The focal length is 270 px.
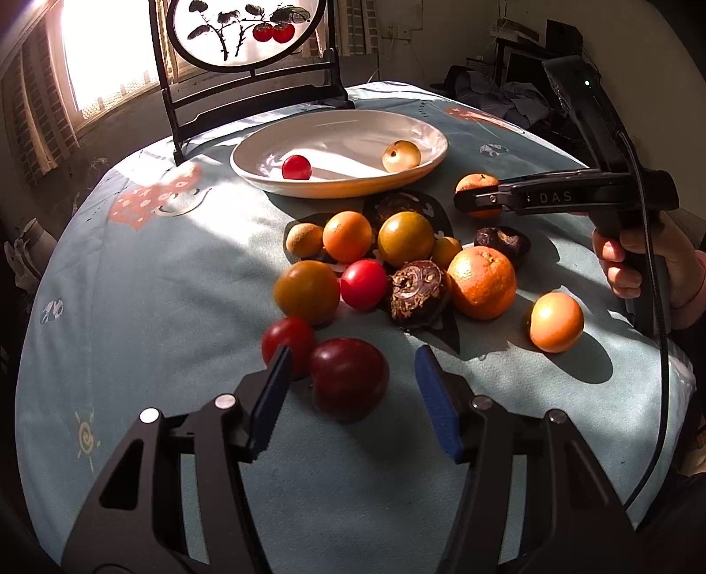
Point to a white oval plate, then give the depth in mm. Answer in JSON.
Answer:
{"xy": [423, 132], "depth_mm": 319}

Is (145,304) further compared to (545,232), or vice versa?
(545,232)

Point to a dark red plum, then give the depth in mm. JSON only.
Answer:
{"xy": [348, 377], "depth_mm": 109}

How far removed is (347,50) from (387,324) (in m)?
1.074

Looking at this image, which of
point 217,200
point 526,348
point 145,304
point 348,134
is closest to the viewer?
point 526,348

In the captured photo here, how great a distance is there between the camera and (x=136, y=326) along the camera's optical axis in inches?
6.20

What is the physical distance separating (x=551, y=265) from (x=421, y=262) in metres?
0.132

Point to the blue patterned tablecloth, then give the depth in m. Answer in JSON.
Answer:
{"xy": [154, 287], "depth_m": 0.182}

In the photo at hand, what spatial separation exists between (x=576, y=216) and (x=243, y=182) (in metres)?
0.395

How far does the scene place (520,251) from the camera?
6.80 inches

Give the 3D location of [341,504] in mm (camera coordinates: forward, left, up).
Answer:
(95, 6, -105)

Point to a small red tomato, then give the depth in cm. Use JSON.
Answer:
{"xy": [296, 168], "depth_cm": 24.3}

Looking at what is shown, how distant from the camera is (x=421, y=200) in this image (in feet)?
0.802

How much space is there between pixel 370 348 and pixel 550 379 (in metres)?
0.118

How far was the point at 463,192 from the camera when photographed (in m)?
0.198

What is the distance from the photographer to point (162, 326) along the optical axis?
0.159 metres

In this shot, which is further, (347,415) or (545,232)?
(545,232)

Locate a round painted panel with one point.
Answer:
(247,31)

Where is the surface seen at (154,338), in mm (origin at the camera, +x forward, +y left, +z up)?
(153, 142, -42)

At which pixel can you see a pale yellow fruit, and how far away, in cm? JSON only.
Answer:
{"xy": [400, 156], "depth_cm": 24.1}

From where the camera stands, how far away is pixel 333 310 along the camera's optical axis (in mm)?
157

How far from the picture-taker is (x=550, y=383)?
0.125m

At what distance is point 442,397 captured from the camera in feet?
0.257
